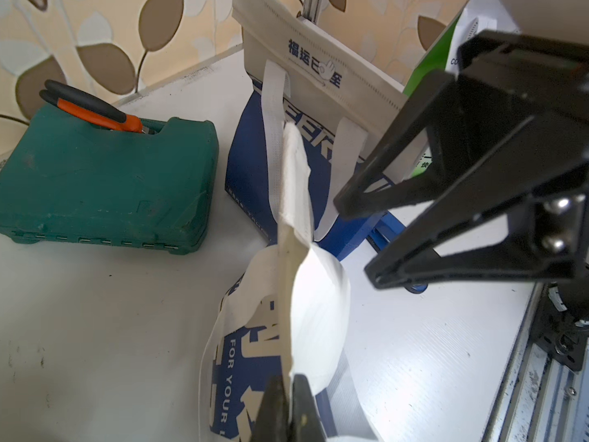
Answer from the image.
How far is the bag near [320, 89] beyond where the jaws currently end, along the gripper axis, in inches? 6.9 in.
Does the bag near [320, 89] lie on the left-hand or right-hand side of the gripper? Right.
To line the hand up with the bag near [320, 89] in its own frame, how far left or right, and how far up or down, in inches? Right: 1.0 in and up: 3.4 in.
